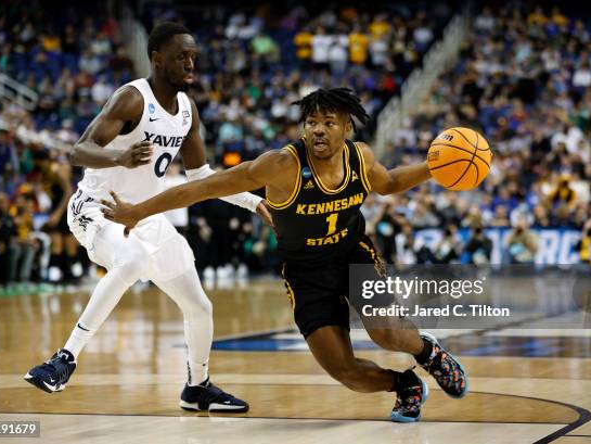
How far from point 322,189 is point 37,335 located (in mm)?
5962

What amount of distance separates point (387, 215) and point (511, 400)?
12415 millimetres

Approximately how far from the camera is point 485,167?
6.57 m

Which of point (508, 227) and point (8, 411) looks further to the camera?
point (508, 227)

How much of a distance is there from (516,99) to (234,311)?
37.3ft

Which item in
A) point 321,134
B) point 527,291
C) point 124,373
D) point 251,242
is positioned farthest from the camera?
point 251,242

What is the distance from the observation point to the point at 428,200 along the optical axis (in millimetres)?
20247

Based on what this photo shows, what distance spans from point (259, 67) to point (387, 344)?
837 inches

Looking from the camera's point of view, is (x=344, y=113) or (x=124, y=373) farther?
(x=124, y=373)

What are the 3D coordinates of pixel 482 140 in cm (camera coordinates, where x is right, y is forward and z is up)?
(107, 667, 47)

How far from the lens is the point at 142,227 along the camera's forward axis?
22.4ft

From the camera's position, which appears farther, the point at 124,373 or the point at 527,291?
the point at 527,291

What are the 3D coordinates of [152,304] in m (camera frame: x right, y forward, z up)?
(-1.91, 15.55, -1.10)

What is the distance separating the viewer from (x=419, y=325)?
11248mm

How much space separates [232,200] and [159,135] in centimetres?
66

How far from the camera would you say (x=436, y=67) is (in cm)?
2667

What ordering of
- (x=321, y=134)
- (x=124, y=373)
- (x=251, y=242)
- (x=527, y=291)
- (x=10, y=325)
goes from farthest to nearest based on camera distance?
(x=251, y=242), (x=527, y=291), (x=10, y=325), (x=124, y=373), (x=321, y=134)

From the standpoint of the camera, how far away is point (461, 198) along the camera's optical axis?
2048cm

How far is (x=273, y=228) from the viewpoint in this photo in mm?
6581

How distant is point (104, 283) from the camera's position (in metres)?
6.62

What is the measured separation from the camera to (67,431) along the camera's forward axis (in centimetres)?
603

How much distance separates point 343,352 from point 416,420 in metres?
0.55

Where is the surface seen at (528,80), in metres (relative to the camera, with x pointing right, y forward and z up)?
(4.84, 24.18, 2.93)
